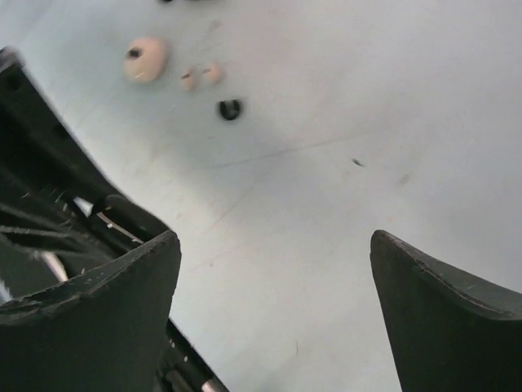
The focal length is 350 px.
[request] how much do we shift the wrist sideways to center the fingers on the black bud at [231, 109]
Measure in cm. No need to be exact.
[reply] About 5 centimetres to the left, I think.
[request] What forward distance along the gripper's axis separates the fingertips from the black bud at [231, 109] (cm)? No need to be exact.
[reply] About 24 centimetres along the axis.
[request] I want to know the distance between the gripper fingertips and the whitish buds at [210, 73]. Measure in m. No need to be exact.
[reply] I'd put it at 0.31 metres.
